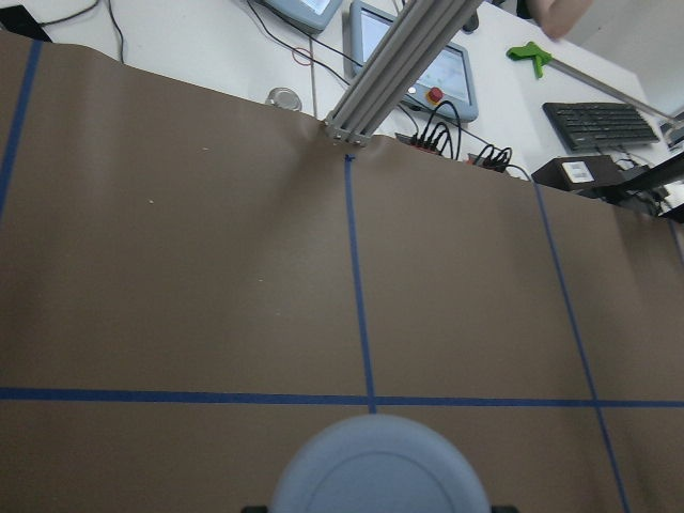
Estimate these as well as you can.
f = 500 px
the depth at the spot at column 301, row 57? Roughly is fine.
0.92 m
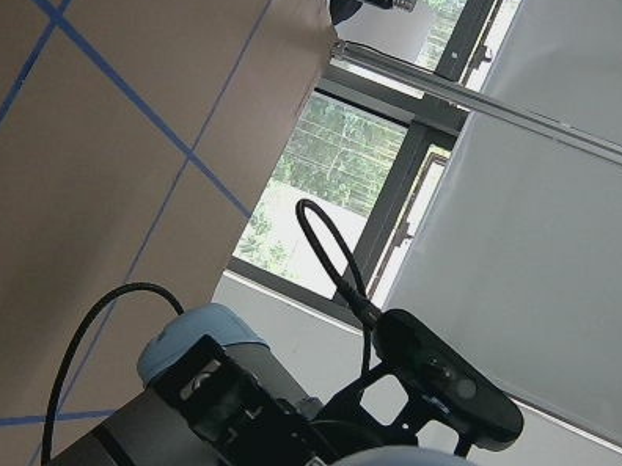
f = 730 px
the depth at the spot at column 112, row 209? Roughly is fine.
0.90 m
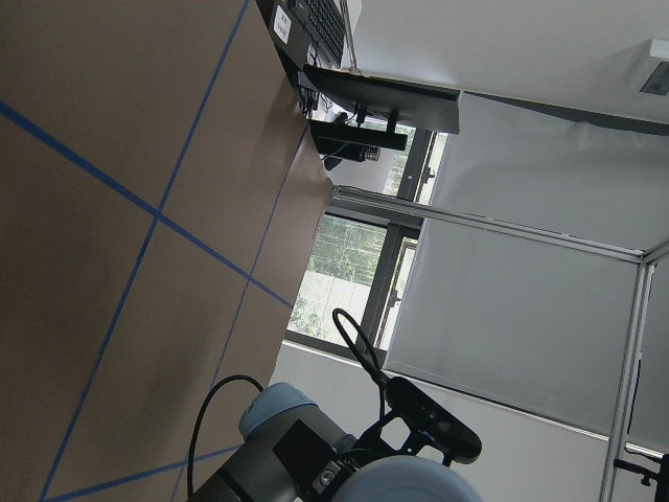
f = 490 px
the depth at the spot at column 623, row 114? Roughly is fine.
2.77 m
